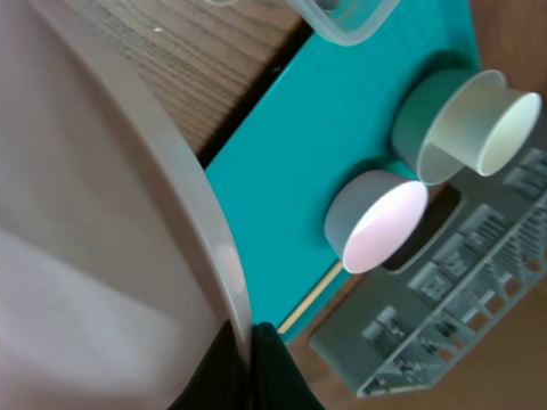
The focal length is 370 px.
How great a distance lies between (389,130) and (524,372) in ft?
2.770

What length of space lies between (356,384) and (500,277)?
460 millimetres

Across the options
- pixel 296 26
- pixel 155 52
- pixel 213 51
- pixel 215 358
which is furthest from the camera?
pixel 296 26

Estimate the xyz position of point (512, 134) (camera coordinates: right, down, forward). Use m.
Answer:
(0.210, -0.062, 0.338)

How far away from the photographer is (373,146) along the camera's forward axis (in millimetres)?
386

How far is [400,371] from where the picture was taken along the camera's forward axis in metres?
0.772

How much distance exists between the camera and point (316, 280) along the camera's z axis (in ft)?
1.588

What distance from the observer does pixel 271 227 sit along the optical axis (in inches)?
14.41

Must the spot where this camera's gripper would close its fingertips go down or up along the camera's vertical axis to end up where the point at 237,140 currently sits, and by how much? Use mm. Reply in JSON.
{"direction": "up", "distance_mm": 82}

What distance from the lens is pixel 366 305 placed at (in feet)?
1.862

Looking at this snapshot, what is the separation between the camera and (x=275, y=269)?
1.350 ft

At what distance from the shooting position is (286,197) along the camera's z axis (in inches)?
13.92

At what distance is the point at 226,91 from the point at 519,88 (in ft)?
1.407

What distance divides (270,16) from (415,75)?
7.04 inches

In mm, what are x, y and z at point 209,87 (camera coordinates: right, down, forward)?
(-43, -79, 245)

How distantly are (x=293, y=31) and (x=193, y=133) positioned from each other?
0.100 metres

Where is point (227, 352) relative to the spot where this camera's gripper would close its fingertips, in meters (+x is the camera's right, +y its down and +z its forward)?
(-0.002, -0.005, -0.022)

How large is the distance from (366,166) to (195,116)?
0.701 feet

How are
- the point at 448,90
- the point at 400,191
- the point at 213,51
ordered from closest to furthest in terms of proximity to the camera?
the point at 213,51 < the point at 448,90 < the point at 400,191

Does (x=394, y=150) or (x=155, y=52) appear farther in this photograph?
(x=394, y=150)

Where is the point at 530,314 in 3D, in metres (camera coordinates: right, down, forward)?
(0.621, 0.267, 0.930)

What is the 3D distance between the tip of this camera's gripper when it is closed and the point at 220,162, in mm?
198

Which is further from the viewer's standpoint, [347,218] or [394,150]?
[394,150]

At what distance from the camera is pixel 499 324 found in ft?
3.141

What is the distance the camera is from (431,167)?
396mm

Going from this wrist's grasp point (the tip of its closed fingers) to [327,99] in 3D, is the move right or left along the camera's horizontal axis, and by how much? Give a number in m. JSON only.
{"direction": "right", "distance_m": 0.052}

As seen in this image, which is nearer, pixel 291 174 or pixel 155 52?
pixel 155 52
